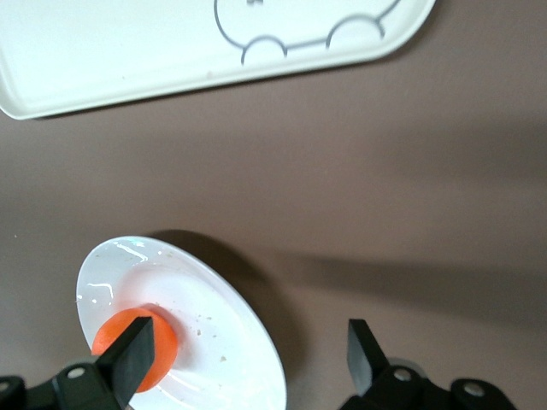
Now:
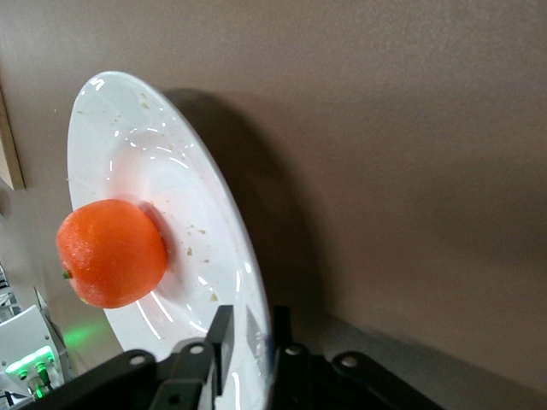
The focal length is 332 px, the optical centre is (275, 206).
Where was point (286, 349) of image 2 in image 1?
on the gripper
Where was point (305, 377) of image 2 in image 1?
on the gripper
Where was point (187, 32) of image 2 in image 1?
[176, 197]
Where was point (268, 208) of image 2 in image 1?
[252, 297]
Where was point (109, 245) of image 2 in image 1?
hidden
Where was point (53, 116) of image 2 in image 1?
[12, 239]
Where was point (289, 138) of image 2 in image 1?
[260, 259]
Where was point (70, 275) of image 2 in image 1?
hidden
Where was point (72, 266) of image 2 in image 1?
hidden
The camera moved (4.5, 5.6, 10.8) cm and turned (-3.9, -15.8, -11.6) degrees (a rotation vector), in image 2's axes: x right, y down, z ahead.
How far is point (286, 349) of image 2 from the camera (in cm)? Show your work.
Same point in image 1: it moves with the camera, so can't triangulate
Depth by eye ≈ 11.8 cm
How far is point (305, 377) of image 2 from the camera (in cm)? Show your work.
Same point in image 1: it moves with the camera, so can't triangulate
Depth by eye ≈ 9.7 cm
